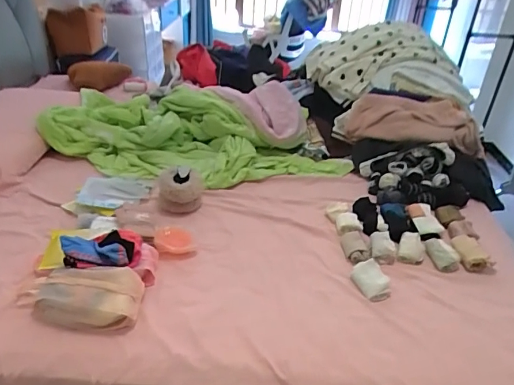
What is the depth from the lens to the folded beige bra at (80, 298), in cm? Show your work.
Edges: (17, 298), (142, 298)
Physical span parallel to the image plane: about 28.8 cm
Span in pixels = 142 - 17 = 125 px
Focal length: about 430 px
Depth = focal length * physical span / span in pixels = 430 * 28.8 / 125 = 99.1 cm
